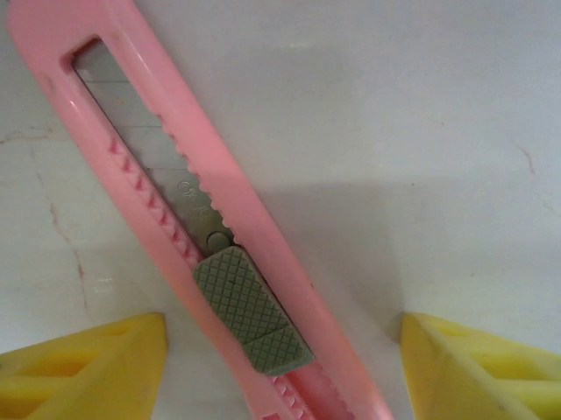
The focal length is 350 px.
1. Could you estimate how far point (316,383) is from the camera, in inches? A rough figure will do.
4 in.
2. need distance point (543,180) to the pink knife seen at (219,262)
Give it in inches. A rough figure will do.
3 in.
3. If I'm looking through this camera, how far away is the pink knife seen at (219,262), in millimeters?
76 mm.
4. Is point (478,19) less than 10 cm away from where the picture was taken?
Yep.
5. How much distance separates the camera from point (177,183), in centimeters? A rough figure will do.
8 cm.
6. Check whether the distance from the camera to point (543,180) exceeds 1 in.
Yep.
